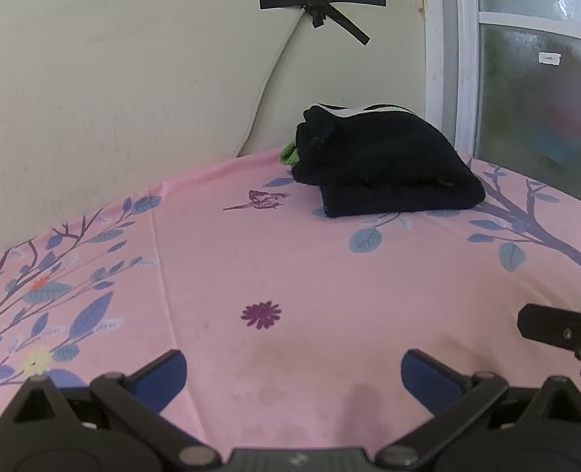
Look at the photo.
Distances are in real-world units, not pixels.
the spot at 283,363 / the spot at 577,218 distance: 37.7 centimeters.
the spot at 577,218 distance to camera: 30.1 centimeters.
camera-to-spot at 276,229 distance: 32.5 centimeters.
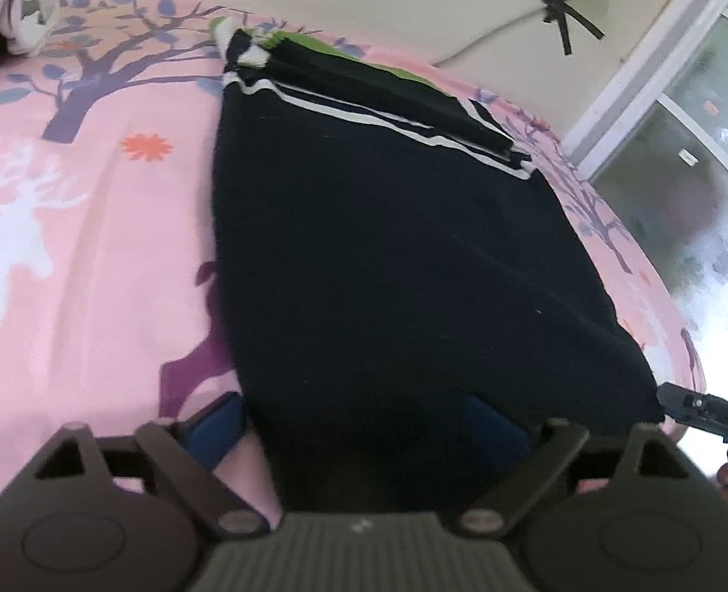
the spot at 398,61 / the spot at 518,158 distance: 28.1 centimeters.
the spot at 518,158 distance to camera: 46.0 centimeters.
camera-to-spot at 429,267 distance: 24.9 centimeters.
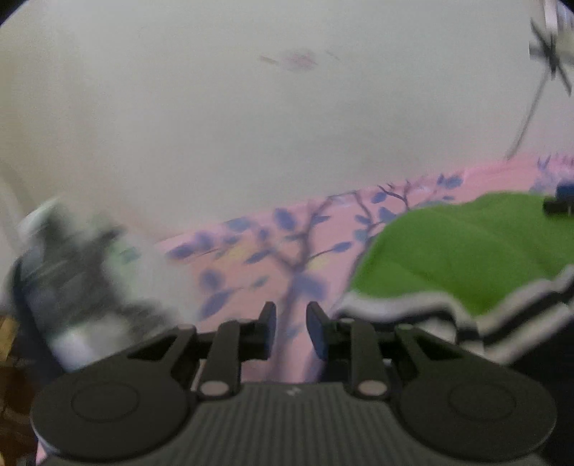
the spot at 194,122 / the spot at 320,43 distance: 19.3 centimeters.
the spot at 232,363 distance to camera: 7.2 centimeters.
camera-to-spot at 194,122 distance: 31.0 centimeters.
